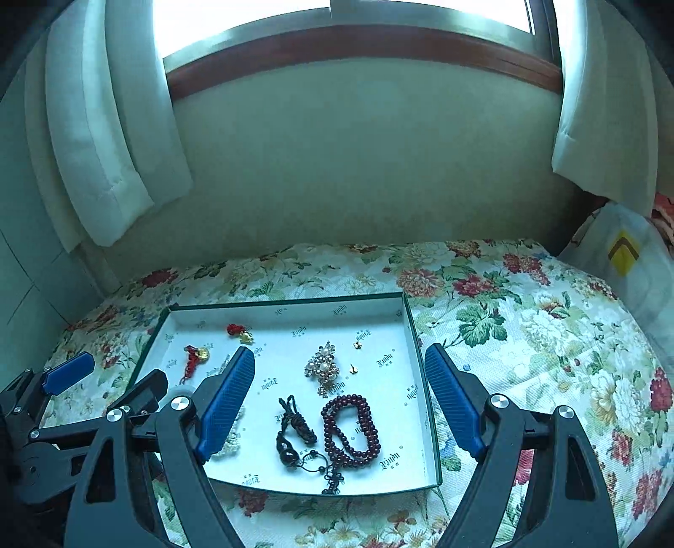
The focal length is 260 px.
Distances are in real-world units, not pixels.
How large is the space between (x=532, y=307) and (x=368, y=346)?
237mm

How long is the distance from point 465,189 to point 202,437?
0.554 m

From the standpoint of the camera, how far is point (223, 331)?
1.028 feet

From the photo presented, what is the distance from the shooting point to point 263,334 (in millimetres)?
306

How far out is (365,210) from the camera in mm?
491

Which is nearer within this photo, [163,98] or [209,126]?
[163,98]

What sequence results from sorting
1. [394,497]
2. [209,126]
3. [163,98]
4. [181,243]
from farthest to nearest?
[181,243] > [209,126] > [163,98] > [394,497]

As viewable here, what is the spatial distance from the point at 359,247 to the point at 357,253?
30 mm

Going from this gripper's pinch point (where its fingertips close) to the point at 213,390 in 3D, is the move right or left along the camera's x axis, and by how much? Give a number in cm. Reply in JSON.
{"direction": "left", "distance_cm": 4.8}

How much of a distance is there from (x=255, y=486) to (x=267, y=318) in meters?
0.201

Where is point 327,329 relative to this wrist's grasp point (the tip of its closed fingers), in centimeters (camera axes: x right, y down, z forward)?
(-1.6, 2.0, 17.3)

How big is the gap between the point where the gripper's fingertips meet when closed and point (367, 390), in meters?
0.129

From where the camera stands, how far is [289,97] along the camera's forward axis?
355mm

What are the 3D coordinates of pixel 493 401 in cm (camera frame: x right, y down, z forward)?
(5.3, 4.1, 7.1)

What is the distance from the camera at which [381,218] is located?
0.501m

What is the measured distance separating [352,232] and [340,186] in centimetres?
10.0

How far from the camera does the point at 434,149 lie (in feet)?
1.359

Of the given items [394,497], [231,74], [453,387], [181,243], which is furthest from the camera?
[181,243]

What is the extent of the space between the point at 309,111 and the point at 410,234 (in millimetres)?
315

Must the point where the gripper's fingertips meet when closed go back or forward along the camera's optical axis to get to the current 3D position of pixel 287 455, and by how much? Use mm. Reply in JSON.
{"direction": "forward", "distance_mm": 50}

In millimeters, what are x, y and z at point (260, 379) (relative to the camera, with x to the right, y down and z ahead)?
(-85, 105, 257)

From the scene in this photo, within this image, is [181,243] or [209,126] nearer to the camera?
[209,126]

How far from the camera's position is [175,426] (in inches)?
2.33

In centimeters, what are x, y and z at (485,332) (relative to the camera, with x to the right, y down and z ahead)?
(17.3, 6.0, 26.9)

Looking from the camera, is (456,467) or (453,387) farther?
(456,467)

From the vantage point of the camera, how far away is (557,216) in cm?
48.0

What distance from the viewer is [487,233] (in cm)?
51.7
